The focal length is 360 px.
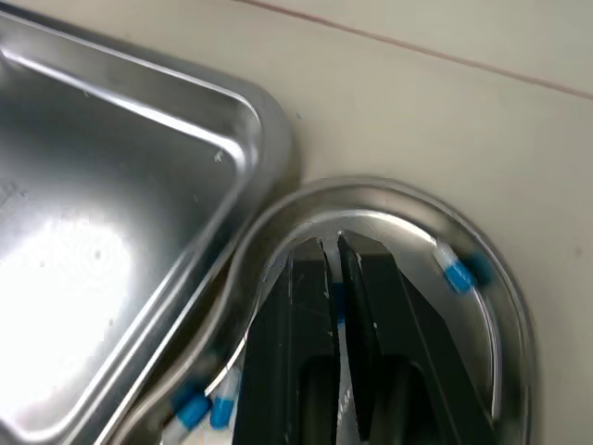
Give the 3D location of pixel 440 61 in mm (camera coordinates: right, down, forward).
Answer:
(77, -88, 194)

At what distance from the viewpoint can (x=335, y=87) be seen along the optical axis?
195 mm

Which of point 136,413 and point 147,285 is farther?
point 147,285

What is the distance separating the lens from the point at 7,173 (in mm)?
206

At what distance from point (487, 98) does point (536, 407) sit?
139 millimetres

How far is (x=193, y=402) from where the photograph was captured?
131mm

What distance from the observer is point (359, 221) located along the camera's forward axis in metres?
0.151

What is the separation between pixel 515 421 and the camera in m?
0.108

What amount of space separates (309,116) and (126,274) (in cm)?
11.8

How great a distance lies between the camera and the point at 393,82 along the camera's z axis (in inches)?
7.53

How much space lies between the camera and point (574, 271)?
0.438 feet

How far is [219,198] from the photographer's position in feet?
0.573

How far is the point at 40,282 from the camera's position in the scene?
0.558ft

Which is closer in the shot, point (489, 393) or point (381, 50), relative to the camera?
point (489, 393)

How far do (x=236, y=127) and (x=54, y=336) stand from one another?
12.7 cm

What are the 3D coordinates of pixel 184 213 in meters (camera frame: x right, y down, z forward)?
(-0.054, -0.005, 0.175)

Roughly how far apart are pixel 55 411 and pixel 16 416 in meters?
0.016

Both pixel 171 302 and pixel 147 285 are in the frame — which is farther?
pixel 147 285

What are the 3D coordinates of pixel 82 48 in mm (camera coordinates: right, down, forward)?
(-133, -109, 222)

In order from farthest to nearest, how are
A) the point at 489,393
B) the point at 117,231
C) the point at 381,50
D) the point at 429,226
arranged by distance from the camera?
the point at 381,50
the point at 117,231
the point at 429,226
the point at 489,393

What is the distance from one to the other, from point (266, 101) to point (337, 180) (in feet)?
0.175

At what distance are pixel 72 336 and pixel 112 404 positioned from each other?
0.051m

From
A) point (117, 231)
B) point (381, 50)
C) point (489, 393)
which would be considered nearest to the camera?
point (489, 393)
